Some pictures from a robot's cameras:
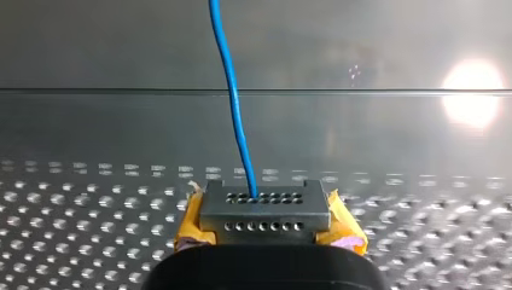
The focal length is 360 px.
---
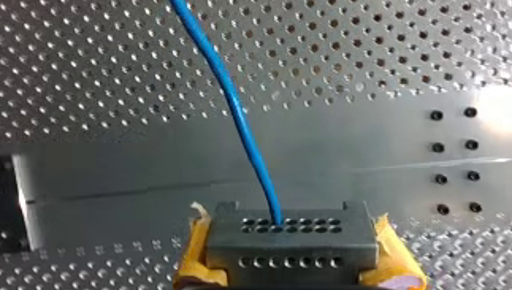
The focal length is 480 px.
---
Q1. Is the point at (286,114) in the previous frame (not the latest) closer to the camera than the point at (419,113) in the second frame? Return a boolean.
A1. true

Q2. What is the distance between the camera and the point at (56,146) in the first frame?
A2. 26.5 centimetres

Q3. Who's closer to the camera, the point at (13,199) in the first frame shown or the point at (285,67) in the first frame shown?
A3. the point at (285,67) in the first frame shown

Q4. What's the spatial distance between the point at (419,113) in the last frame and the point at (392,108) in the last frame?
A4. 2.5 centimetres

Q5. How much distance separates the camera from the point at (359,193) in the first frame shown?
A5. 23.8 centimetres

